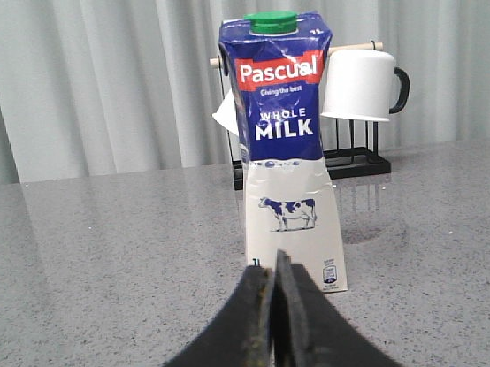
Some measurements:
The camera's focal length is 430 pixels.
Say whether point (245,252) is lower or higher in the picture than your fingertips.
Higher.
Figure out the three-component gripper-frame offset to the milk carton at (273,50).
Right: 0.3 centimeters, then up: 6.0 centimeters, then forward: 18.5 centimeters.
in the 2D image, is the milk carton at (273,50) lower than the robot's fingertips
No.
